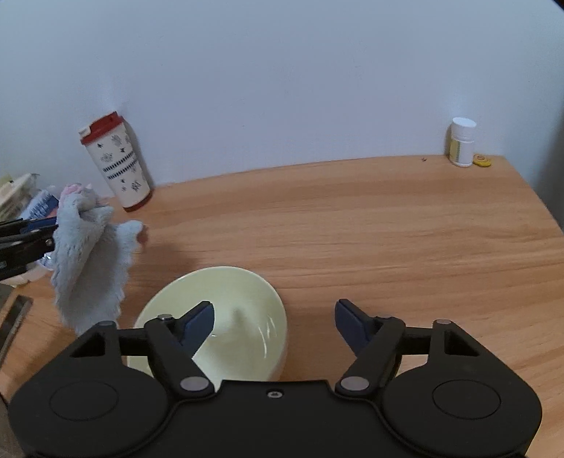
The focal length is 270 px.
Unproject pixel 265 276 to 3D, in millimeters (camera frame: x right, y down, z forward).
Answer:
(-15, 46, 259)

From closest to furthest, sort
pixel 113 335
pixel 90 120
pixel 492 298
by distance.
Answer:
1. pixel 113 335
2. pixel 492 298
3. pixel 90 120

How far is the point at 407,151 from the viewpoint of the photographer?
356 millimetres

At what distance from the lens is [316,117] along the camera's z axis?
13.76 inches

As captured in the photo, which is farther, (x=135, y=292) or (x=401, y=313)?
(x=135, y=292)

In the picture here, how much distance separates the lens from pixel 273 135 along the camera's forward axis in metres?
0.378

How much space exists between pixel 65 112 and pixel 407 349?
604 millimetres

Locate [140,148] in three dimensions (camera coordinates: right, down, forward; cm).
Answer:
(-24.5, -14.4, 41.7)

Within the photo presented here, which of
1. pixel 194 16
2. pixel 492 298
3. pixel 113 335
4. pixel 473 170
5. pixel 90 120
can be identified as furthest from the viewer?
pixel 90 120

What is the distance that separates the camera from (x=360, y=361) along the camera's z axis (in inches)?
2.60

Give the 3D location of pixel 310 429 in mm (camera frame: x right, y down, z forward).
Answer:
(6, 38, 42)

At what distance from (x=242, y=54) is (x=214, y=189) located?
0.211 meters

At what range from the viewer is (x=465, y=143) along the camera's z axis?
28.8 cm

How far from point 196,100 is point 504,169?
0.459m

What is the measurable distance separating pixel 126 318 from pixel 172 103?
30.6cm

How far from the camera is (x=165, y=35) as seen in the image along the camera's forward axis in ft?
0.926

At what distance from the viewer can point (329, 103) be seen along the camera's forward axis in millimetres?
333

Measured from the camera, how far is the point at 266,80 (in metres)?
0.323

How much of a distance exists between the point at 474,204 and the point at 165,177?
0.479 m

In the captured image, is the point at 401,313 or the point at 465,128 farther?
the point at 465,128

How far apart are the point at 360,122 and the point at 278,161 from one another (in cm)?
13.5

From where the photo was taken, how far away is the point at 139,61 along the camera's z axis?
30.8 cm

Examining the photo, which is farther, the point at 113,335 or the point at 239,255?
the point at 239,255
